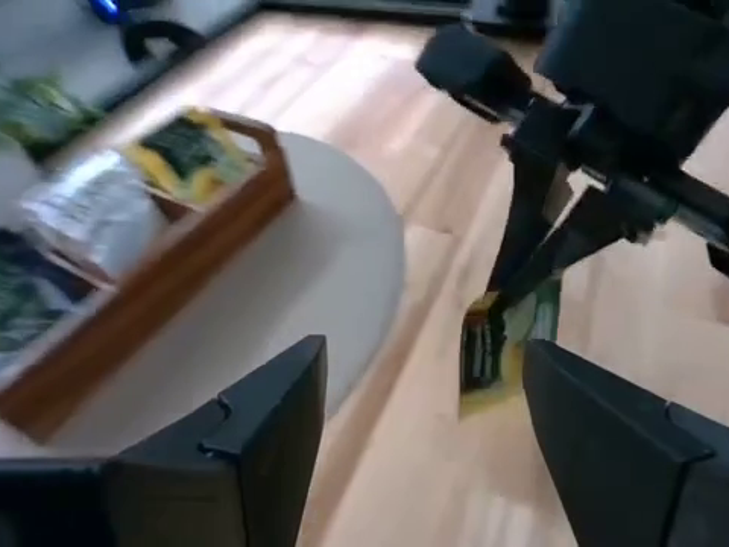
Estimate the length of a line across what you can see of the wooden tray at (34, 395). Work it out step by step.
Physical size ≈ 23.7 cm
Opposite edges: (0, 416), (275, 137)
Apparent size = √((275 − 0)² + (416 − 137)²) = 392 px
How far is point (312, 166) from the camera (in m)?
0.43
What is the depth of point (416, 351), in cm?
29.7
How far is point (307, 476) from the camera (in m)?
0.09
